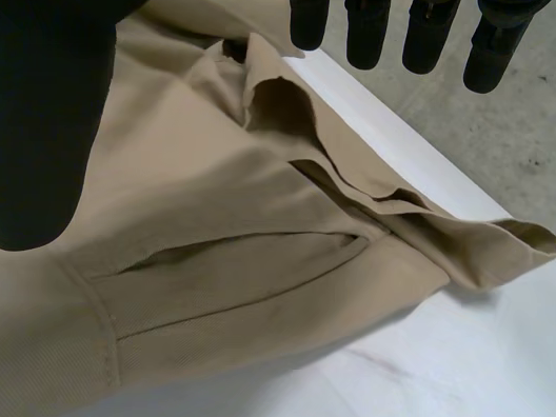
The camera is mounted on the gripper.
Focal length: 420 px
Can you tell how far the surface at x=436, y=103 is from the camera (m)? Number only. 0.658
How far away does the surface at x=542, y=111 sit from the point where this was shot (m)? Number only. 0.572
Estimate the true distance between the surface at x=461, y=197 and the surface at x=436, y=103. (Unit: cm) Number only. 17.5
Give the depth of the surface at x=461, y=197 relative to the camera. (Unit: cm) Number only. 57.1
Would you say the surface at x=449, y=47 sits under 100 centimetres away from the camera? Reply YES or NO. YES.
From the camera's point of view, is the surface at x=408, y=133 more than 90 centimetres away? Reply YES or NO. NO.
